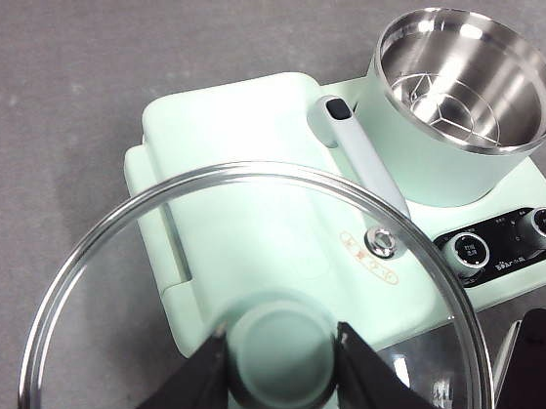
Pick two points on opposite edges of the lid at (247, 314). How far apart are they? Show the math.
Actual size: about 15.2 cm
Edge pixels: (36, 314), (473, 314)
Size in the image = 473 - 36 = 437 px
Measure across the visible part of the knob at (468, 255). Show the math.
Actual size: about 3.2 cm
Edge pixels: (453, 237), (480, 268)
Size in the image = sqrt((480 - 453)^2 + (268 - 237)^2) = 41 px
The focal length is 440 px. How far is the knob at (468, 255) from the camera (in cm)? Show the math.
Depth = focal length * actual size / size in the image = 440 * 3.2 / 41 = 34.3 cm
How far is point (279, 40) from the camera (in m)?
0.557
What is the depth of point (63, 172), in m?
0.433
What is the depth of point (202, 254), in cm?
31.8
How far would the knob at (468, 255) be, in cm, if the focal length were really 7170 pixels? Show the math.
Depth = focal length * actual size / size in the image = 7170 * 3.2 / 41 = 559.6 cm
